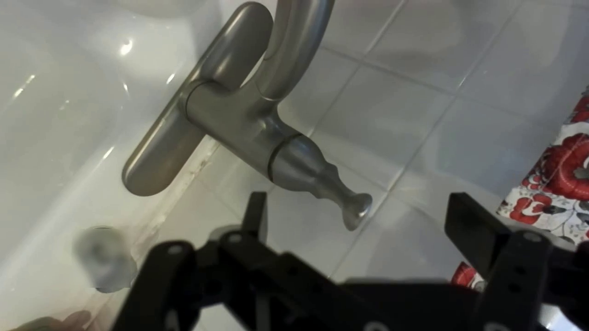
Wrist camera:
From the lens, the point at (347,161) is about 35 cm away.
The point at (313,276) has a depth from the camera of 9 cm.
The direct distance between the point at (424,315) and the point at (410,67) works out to 31 cm.
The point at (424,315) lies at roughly 8 cm from the camera.
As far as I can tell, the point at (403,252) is 29 cm from the camera.
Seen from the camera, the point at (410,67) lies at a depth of 35 cm.
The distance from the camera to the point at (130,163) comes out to 38 cm.
